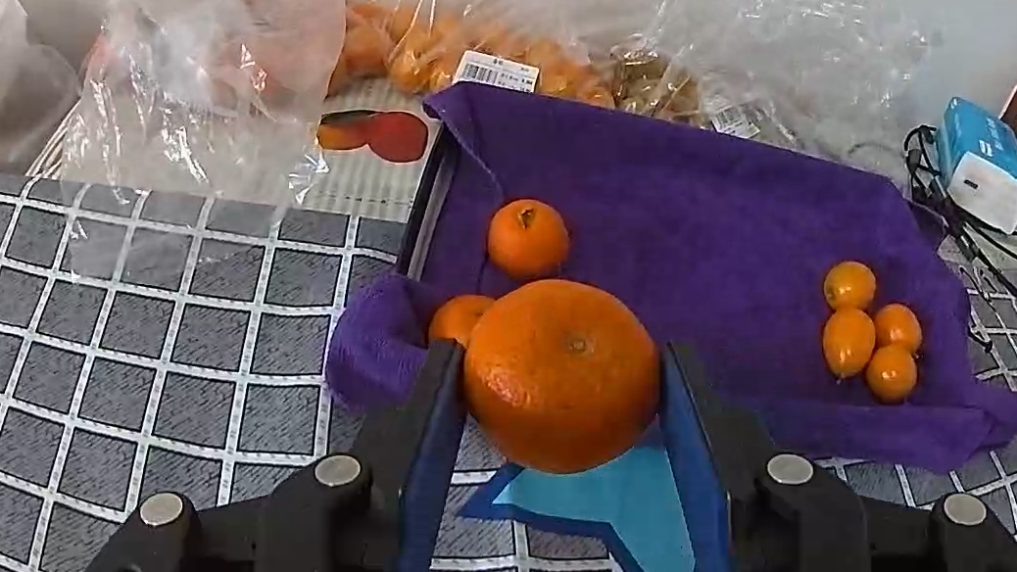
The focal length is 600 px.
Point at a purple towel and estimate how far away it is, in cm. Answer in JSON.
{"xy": [715, 235], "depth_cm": 37.3}
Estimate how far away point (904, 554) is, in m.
0.061
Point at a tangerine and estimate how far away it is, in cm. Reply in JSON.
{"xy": [851, 333], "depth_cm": 30.4}
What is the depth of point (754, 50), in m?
0.454
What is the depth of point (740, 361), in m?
0.304
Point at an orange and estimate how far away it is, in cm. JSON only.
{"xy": [562, 363], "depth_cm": 10.5}
